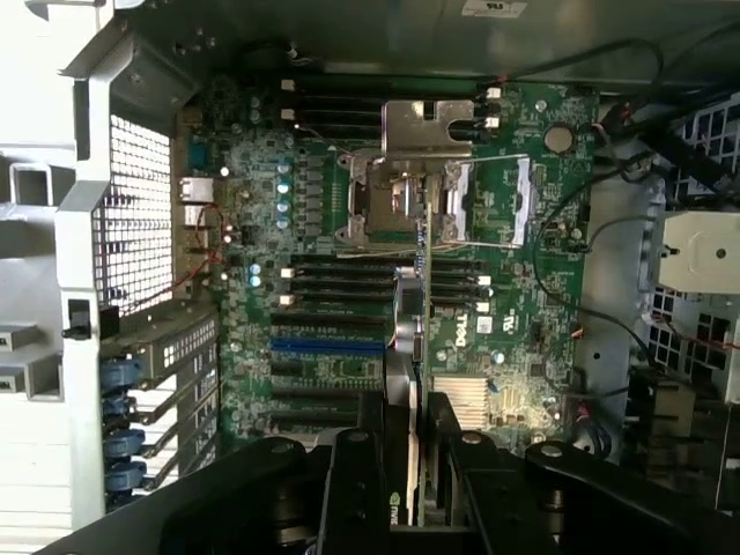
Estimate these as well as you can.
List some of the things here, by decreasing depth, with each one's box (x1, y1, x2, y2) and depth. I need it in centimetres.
- green motherboard: [184, 76, 598, 451], 35.8 cm
- black cable: [230, 38, 298, 72], 29.4 cm
- black cable: [482, 38, 665, 87], 26.3 cm

